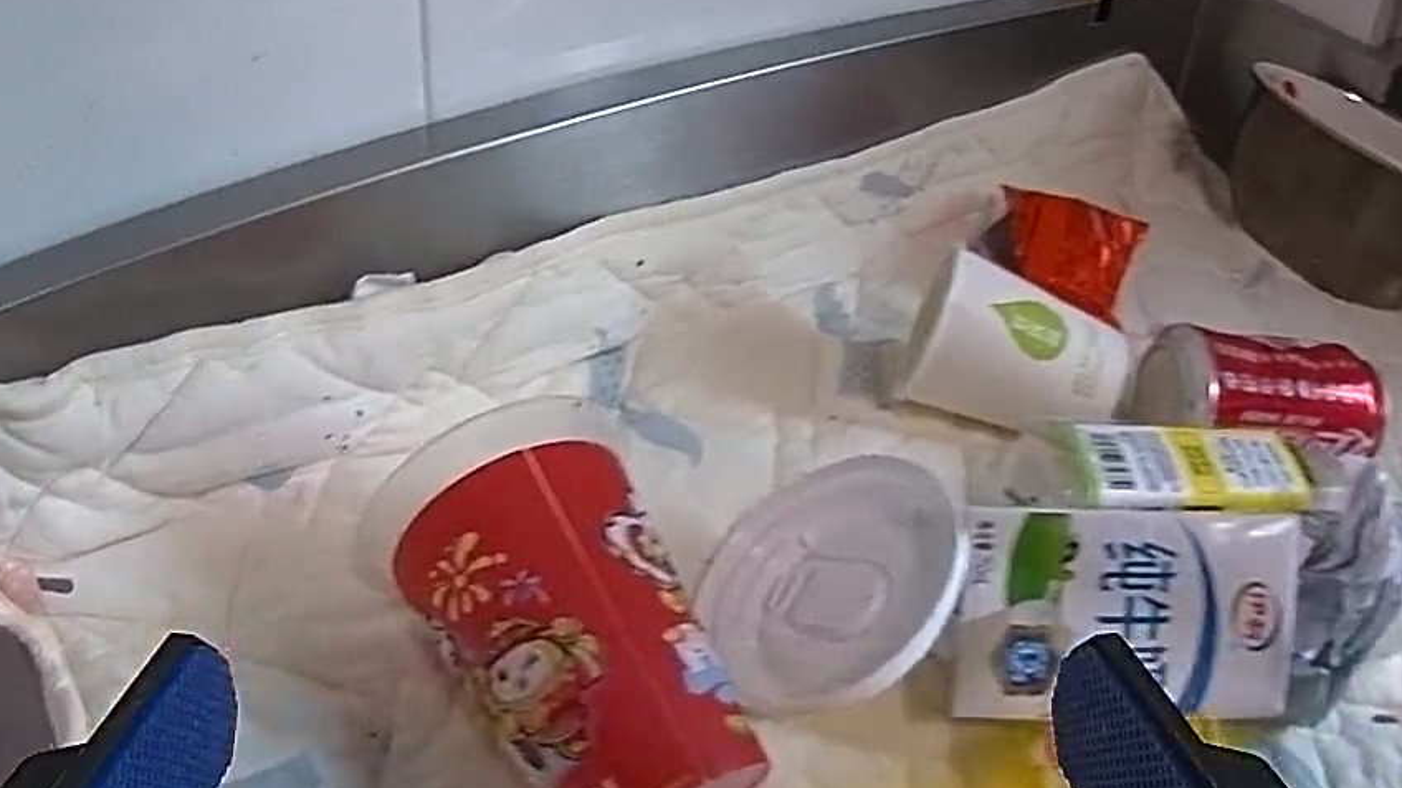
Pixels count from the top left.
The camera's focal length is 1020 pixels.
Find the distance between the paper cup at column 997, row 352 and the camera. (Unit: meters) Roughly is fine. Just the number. 0.38
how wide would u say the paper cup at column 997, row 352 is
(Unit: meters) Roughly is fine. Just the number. 0.06
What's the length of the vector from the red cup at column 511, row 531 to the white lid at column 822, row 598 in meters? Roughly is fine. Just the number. 0.11
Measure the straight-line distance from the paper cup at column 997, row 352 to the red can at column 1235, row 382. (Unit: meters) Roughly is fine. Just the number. 0.10
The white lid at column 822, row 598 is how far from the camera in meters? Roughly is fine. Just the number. 0.32
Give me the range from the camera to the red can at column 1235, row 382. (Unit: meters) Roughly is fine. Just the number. 0.36
